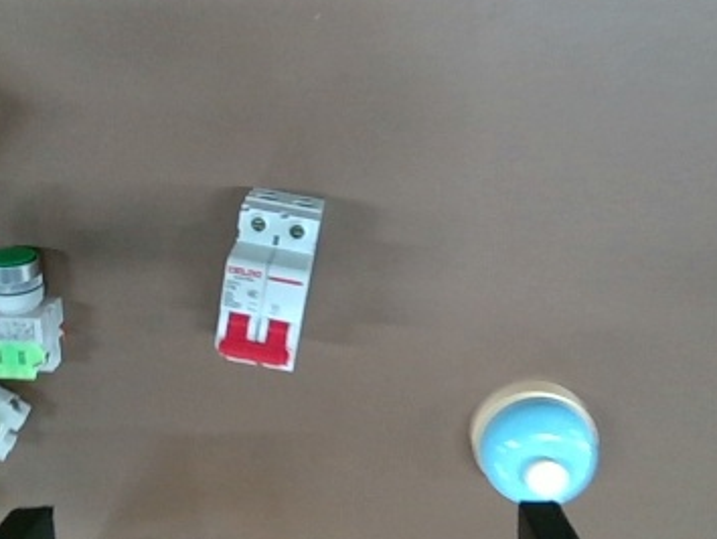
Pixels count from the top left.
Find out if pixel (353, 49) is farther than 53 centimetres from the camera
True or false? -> False.
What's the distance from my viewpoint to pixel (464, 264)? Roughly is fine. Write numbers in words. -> Forty centimetres.
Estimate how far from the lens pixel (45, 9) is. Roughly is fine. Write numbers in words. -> Thirty-six centimetres.
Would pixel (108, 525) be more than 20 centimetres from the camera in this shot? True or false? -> True.
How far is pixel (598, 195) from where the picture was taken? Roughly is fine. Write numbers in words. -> Thirty-nine centimetres.
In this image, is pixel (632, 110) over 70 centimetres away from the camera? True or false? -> False.
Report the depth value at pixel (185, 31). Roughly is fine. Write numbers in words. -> Thirty-six centimetres.
